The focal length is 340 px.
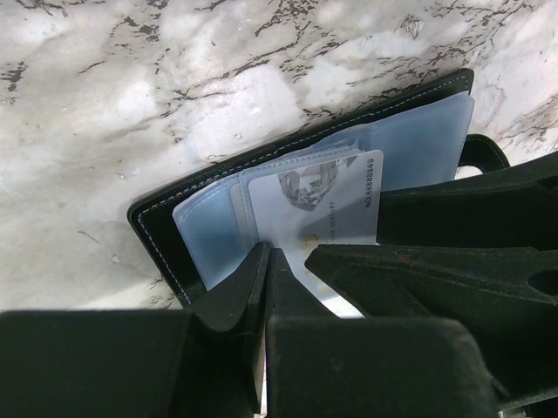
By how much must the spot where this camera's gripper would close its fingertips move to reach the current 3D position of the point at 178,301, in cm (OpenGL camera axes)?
(-4.1, -2.2, -0.7)

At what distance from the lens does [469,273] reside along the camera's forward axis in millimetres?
100

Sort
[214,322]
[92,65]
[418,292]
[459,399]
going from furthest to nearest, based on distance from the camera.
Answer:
1. [418,292]
2. [92,65]
3. [214,322]
4. [459,399]

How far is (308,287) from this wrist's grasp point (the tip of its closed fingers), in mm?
41

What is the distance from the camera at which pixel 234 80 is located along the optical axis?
11.0 centimetres

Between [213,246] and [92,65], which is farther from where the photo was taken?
[213,246]

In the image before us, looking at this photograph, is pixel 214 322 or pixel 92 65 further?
pixel 92 65

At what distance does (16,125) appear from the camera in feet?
0.293

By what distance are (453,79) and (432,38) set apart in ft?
0.082

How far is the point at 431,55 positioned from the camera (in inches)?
5.62

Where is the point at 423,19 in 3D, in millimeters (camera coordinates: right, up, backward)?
(55, 75, -131)

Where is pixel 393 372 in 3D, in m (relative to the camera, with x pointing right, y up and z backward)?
(0.010, -0.014, -0.030)

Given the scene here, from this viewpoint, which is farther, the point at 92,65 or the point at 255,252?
the point at 255,252

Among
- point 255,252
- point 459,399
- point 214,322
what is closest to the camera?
point 459,399

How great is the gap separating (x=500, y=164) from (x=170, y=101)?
0.178 m

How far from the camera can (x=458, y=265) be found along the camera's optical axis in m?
0.104

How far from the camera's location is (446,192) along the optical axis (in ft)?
0.453

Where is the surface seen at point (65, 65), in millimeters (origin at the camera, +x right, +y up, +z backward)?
(-56, 38, -87)

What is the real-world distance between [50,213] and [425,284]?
0.399 feet

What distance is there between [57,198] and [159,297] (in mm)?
63

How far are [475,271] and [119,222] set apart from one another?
0.117 m

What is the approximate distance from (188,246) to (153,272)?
23 mm

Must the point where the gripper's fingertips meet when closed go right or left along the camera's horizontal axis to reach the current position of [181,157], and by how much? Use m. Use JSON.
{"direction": "left", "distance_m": 0.028}

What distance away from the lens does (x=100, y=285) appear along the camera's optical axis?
0.429 feet

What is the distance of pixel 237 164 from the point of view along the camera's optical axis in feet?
0.413

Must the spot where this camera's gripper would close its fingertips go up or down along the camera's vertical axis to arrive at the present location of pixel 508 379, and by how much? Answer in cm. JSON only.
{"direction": "down", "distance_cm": 3.3}

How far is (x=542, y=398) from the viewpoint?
3.87 inches
